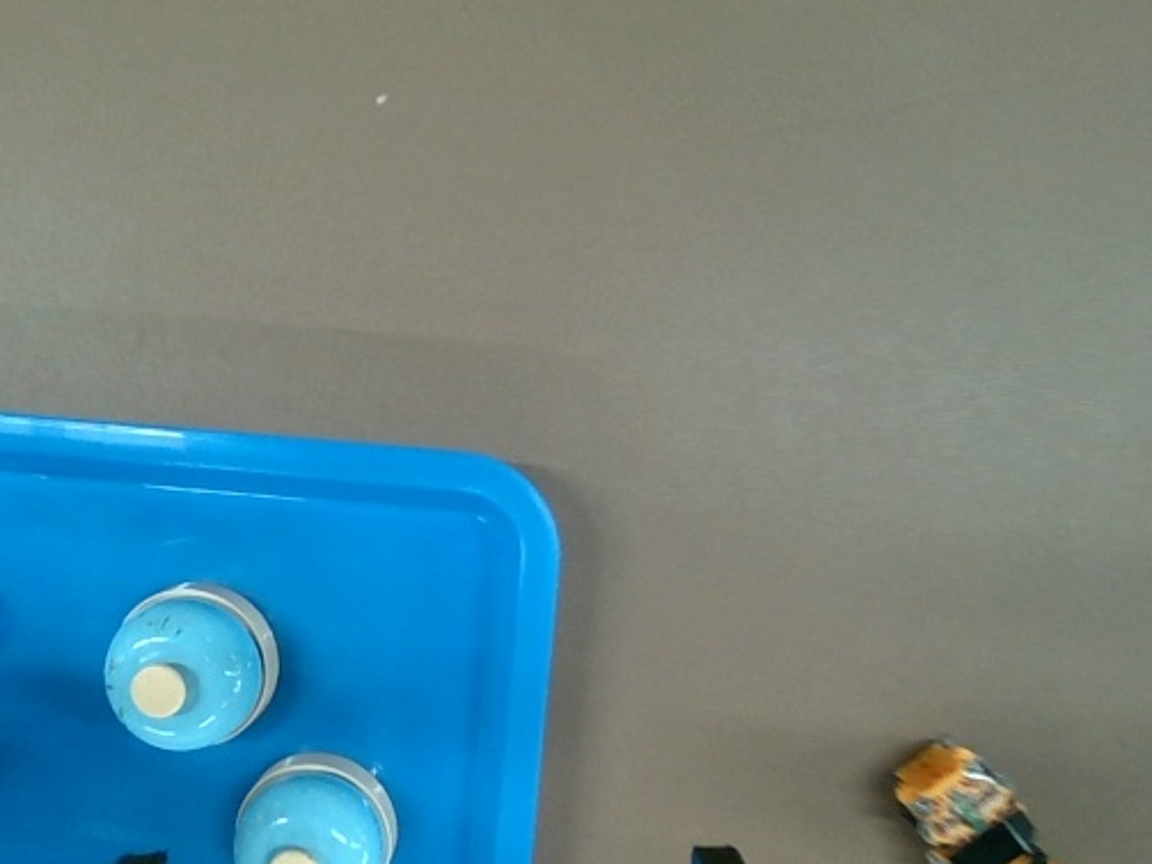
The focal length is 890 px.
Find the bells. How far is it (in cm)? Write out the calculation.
Pixel: (186, 670)
Endpoints: (109, 695), (272, 640)
Size in the image = sqrt((272 - 109)**2 + (695 - 640)**2) = 172 px
True size ~ 6.2 cm
Depth = focal length * true size / size in the image = 890 * 6.2 / 172 = 32.1 cm
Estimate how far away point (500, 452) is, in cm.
34.4
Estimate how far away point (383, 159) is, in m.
0.334
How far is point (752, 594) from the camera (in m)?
0.345
